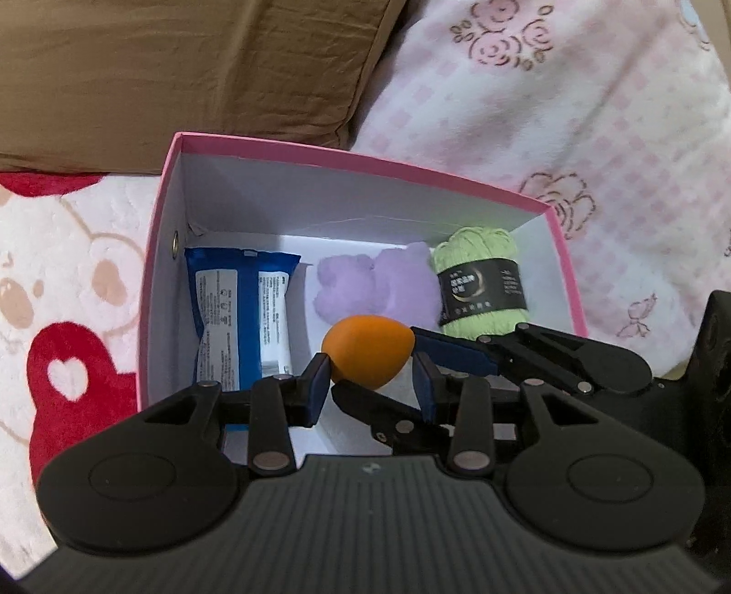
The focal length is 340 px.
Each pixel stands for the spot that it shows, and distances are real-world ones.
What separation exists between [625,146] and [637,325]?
0.237 metres

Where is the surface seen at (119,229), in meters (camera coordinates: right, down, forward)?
(-0.187, -0.040, 0.204)

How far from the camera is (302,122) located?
219mm

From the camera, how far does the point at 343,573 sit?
0.035 metres

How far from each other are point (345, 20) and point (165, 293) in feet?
0.654

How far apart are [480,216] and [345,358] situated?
0.173 metres

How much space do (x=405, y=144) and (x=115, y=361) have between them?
265 mm

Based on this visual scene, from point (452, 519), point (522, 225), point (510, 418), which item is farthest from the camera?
point (522, 225)

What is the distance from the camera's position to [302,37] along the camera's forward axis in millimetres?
172

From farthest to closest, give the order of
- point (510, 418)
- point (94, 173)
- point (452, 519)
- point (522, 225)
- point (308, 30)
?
point (522, 225)
point (94, 173)
point (308, 30)
point (510, 418)
point (452, 519)

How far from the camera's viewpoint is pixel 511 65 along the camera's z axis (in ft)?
0.613

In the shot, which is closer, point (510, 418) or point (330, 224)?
point (510, 418)

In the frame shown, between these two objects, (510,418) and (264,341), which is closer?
(510,418)

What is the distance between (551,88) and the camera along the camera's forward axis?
195 mm

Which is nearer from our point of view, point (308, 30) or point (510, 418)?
point (510, 418)

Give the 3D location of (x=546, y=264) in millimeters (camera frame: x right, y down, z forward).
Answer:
(149, -15, 260)

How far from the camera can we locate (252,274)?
0.716 feet

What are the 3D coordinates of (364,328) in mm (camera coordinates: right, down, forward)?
(-2, 21, 152)

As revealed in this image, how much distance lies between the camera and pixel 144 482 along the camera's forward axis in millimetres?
46

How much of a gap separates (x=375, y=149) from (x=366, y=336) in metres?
0.172

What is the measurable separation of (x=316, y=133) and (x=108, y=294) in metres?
0.193

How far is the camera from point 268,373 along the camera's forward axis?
198mm

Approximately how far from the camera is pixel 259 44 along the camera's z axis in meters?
0.165
